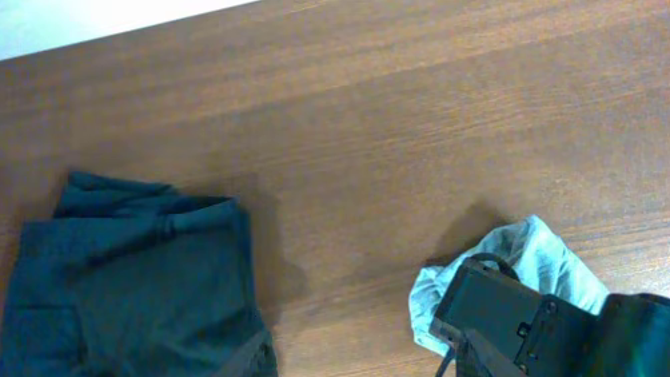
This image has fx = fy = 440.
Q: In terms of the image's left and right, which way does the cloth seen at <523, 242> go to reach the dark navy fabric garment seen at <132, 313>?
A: Left.
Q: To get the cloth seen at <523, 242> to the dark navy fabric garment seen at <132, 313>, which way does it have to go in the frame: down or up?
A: Down.
